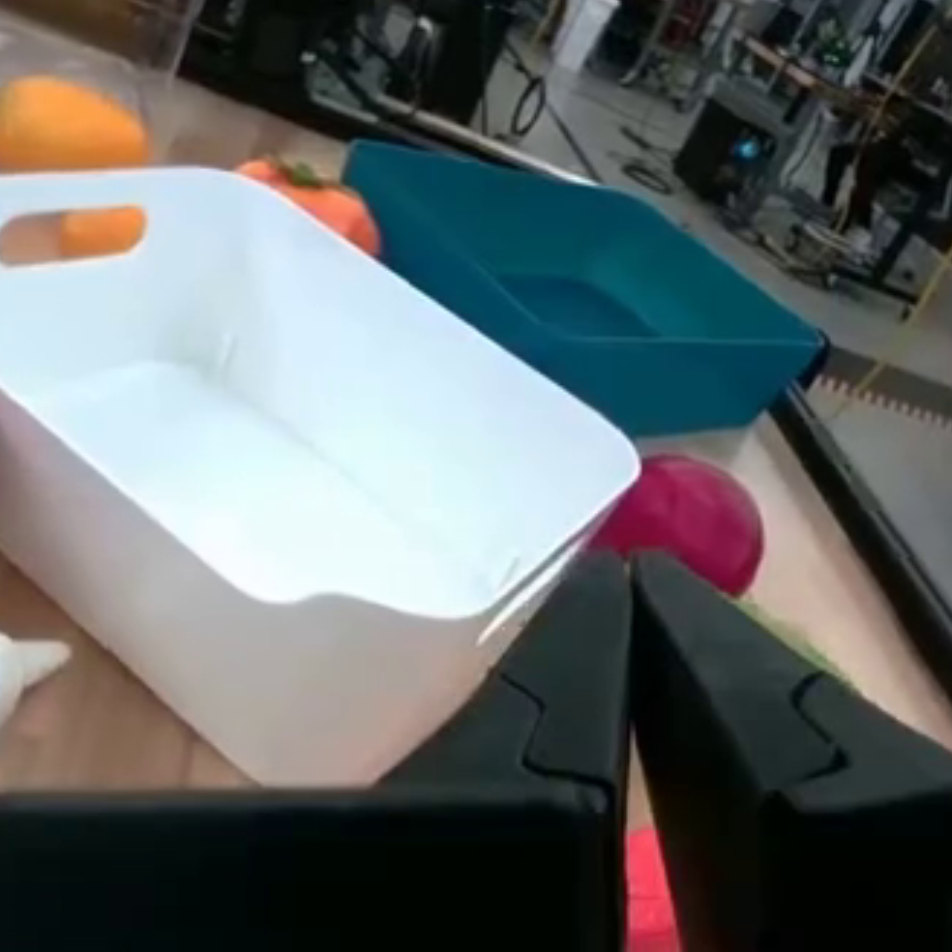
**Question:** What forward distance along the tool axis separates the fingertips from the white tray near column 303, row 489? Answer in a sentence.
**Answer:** The forward offset of the white tray from the gripper's fingertips along the gripper's pointing direction is 21.1cm.

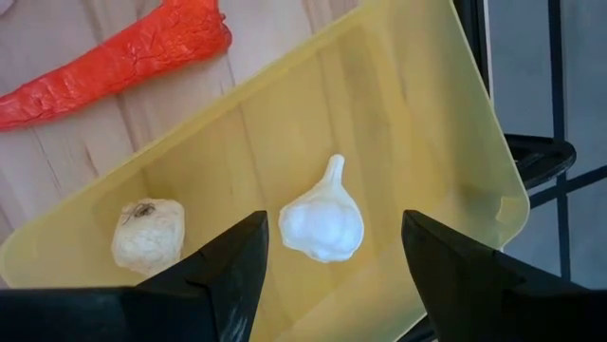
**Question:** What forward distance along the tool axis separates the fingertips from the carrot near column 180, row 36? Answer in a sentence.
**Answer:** The forward offset of the carrot near column 180, row 36 from the gripper's fingertips along the gripper's pointing direction is 8.1cm.

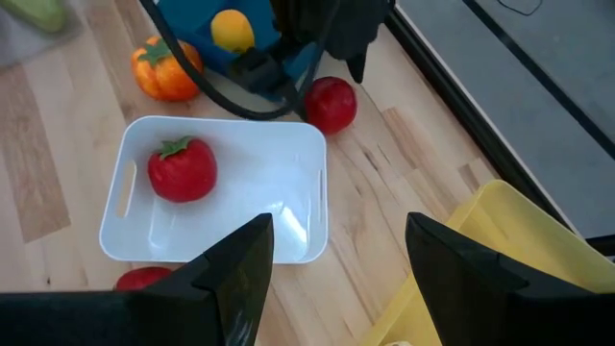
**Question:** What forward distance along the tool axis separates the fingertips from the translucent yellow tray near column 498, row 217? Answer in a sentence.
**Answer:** The forward offset of the translucent yellow tray near column 498, row 217 from the gripper's fingertips along the gripper's pointing direction is 24.4cm.

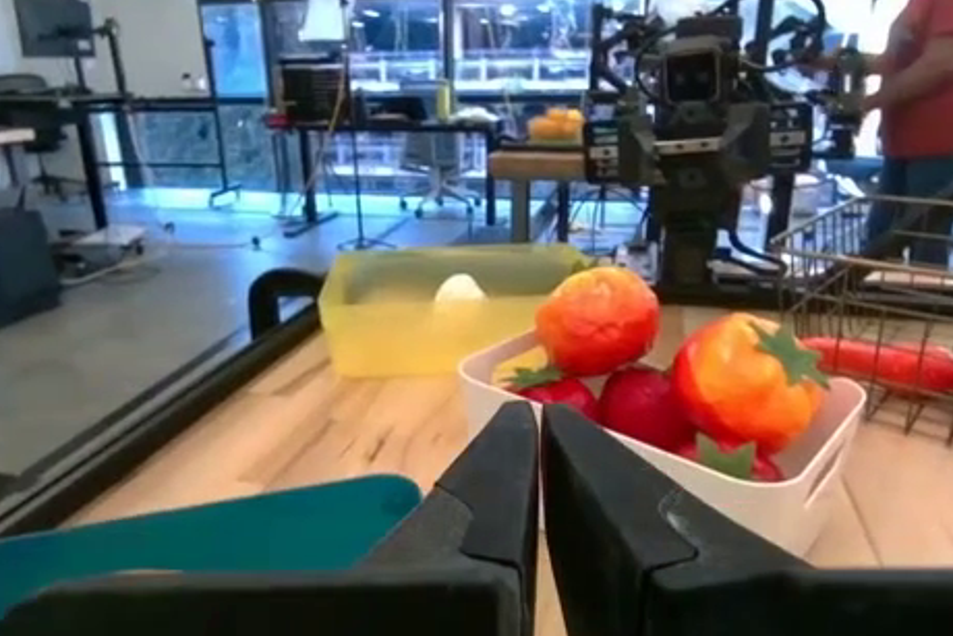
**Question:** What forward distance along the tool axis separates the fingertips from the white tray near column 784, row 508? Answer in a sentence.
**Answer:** The forward offset of the white tray from the gripper's fingertips along the gripper's pointing direction is 14.2cm.

